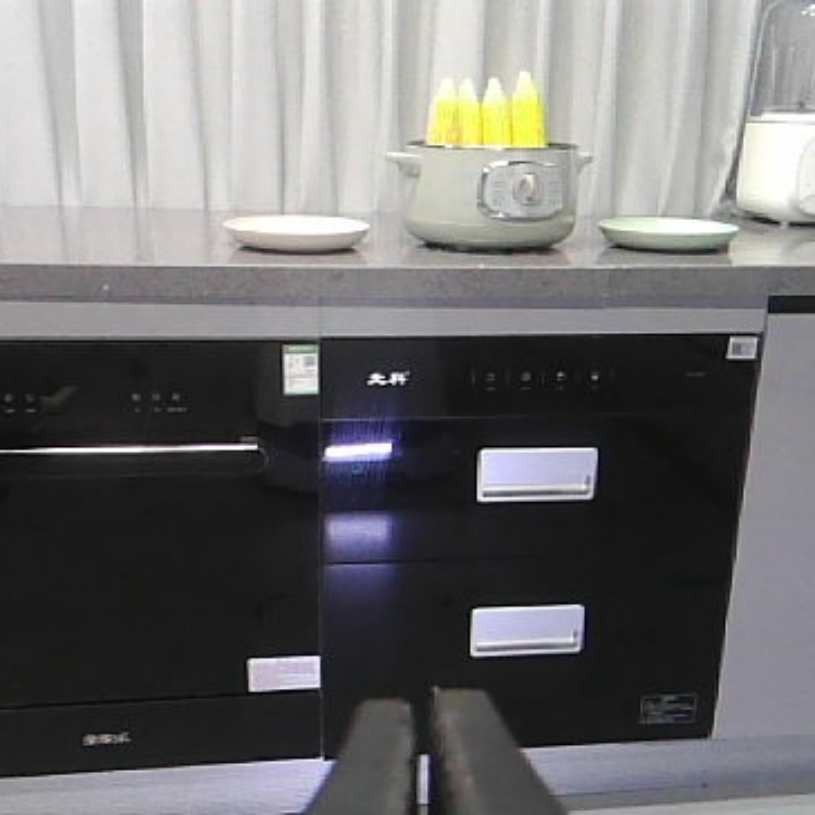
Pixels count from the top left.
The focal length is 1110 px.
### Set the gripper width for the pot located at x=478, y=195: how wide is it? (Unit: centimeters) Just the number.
12.4

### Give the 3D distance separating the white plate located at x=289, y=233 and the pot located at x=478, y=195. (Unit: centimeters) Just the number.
24.9

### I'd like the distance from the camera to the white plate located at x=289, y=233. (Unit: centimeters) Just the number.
142.1

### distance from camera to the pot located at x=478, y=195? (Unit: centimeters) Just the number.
144.4

